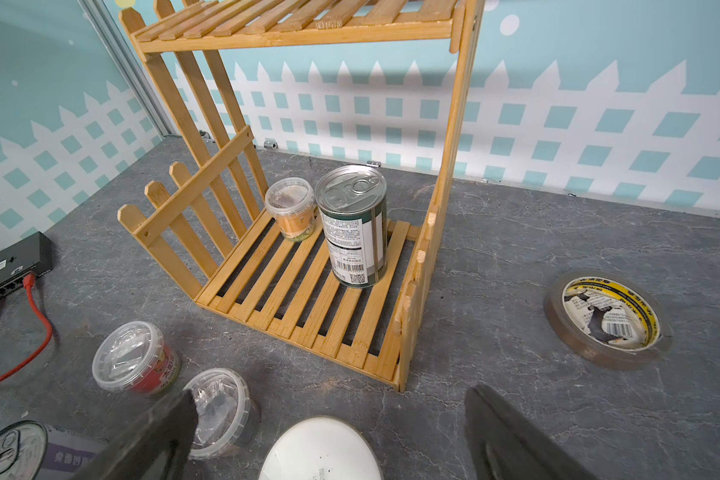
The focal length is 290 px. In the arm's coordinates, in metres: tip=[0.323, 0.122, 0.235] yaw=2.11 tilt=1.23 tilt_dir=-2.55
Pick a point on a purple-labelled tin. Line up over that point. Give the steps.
Purple-labelled tin: pixel (0, 461)
Where the gripper would land: (358, 477)
Error right in the picture ≈ -0.310 m
Error up in the picture ≈ 0.014 m
Picture right, in the arm's axes = (cos(yaw), sin(yaw)) = (cos(2.11), sin(2.11)) = (-0.513, 0.858)
Picture up, in the arm's axes = (-sin(yaw), cos(yaw)) = (-0.858, -0.513)
Move = error right × picture right + error up × picture up = -0.310 × (-0.513, 0.858) + 0.014 × (-0.858, -0.513) = (0.147, -0.273) m
Goal = tip + move = (0.323, 0.122) + (0.147, -0.273) = (0.470, -0.151) m
Length of the move = √(0.147² + (-0.273)²) = 0.310 m
Lined up before moving (within 0.02 m)? 0.310 ≥ 0.02, so no
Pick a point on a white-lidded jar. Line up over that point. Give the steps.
White-lidded jar: pixel (320, 466)
Where the gripper would land: (358, 477)
Error right in the picture ≈ -0.026 m
Error up in the picture ≈ 0.005 m
Picture right, in the arm's axes = (cos(yaw), sin(yaw)) = (cos(2.11), sin(2.11)) = (-0.513, 0.858)
Picture up, in the arm's axes = (-sin(yaw), cos(yaw)) = (-0.858, -0.513)
Move = error right × picture right + error up × picture up = -0.026 × (-0.513, 0.858) + 0.005 × (-0.858, -0.513) = (0.009, -0.025) m
Goal = tip + move = (0.323, 0.122) + (0.009, -0.025) = (0.332, 0.097) m
Length of the move = √(0.009² + (-0.025)²) = 0.027 m
Lined up before moving (within 0.02 m)? 0.027 ≥ 0.02, so no
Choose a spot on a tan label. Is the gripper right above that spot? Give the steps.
Tan label: pixel (291, 209)
Where the gripper would land: (358, 477)
Error right in the picture ≈ -0.075 m
Error up in the picture ≈ 0.273 m
Picture right, in the arm's axes = (cos(yaw), sin(yaw)) = (cos(2.11), sin(2.11)) = (-0.513, 0.858)
Picture up, in the arm's axes = (-sin(yaw), cos(yaw)) = (-0.858, -0.513)
Move = error right × picture right + error up × picture up = -0.075 × (-0.513, 0.858) + 0.273 × (-0.858, -0.513) = (-0.196, -0.204) m
Goal = tip + move = (0.323, 0.122) + (-0.196, -0.204) = (0.127, -0.082) m
Length of the move = √((-0.196)² + (-0.204)²) = 0.283 m
Lined up (within 0.02 m)? 0.283 ≥ 0.02, so no
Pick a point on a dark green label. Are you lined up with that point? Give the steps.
Dark green label: pixel (352, 227)
Where the gripper would land: (358, 477)
Error right in the picture ≈ 0.007 m (as if seen from straight overhead; perspective puts the point's pixel left of the landing spot)
Error up in the picture ≈ 0.193 m
Picture right, in the arm's axes = (cos(yaw), sin(yaw)) = (cos(2.11), sin(2.11)) = (-0.513, 0.858)
Picture up, in the arm's axes = (-sin(yaw), cos(yaw)) = (-0.858, -0.513)
Move = error right × picture right + error up × picture up = 0.007 × (-0.513, 0.858) + 0.193 × (-0.858, -0.513) = (-0.169, -0.093) m
Goal = tip + move = (0.323, 0.122) + (-0.169, -0.093) = (0.154, 0.029) m
Length of the move = √((-0.169)² + (-0.093)²) = 0.193 m
Lined up (within 0.02 m)? 0.193 ≥ 0.02, so no
